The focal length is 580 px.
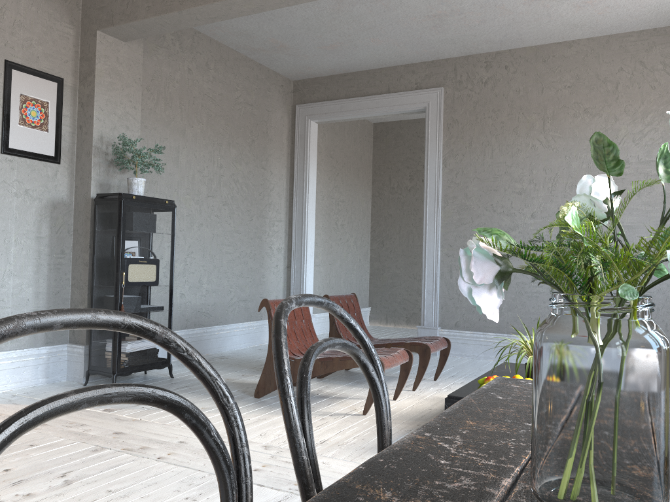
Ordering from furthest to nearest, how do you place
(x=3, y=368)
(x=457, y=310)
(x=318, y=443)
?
(x=457, y=310)
(x=3, y=368)
(x=318, y=443)

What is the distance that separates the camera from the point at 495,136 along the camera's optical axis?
6.18 m

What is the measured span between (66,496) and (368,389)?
2.50 meters

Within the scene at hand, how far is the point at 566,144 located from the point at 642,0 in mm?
1427

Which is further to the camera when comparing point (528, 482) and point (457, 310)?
point (457, 310)

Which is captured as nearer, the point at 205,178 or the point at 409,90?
the point at 205,178

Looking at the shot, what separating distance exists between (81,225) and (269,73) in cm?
324

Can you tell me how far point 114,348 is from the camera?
14.0 feet

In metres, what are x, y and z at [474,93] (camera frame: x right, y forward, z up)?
(1.24, 6.30, 1.72)

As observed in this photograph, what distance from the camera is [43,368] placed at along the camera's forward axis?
4410 mm

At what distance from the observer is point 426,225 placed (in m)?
6.47

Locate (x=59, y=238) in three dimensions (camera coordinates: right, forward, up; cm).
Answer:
(-235, 454, 10)

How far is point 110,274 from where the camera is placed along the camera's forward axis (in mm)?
4327

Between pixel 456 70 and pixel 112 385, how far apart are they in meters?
6.31

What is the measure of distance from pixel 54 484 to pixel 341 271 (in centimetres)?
625

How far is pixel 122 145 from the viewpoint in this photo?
4.46 metres

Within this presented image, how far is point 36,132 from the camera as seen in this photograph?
4.35 metres

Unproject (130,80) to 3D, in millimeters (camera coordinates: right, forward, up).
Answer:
(-1931, 4876, 1439)

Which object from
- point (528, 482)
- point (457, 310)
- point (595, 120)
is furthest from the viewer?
point (457, 310)

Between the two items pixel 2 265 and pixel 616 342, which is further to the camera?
pixel 2 265

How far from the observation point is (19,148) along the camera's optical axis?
4231 millimetres

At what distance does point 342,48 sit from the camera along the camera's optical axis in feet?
20.4

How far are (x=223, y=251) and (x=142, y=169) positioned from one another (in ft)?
5.45
